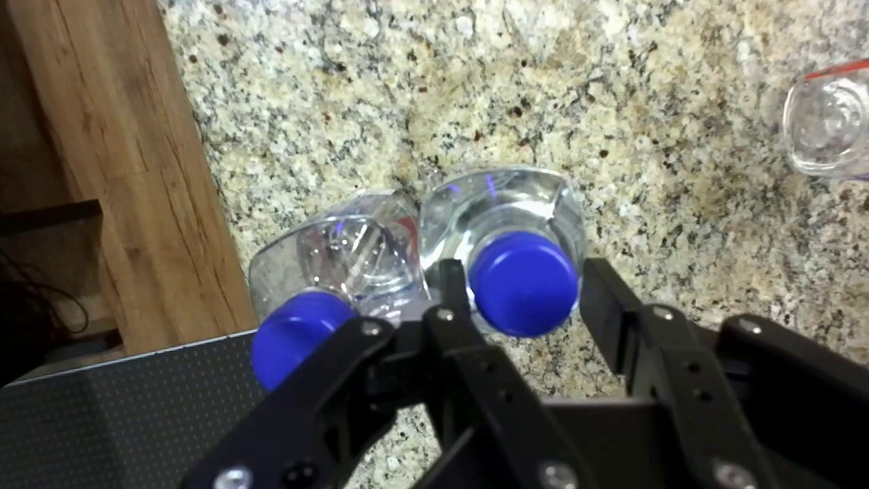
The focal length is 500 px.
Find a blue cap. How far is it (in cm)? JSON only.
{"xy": [523, 280], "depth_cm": 14.0}
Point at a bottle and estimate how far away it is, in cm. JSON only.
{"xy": [532, 253], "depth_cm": 13.9}
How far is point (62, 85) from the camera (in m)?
1.12
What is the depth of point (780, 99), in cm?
30.2
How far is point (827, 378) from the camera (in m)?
0.10
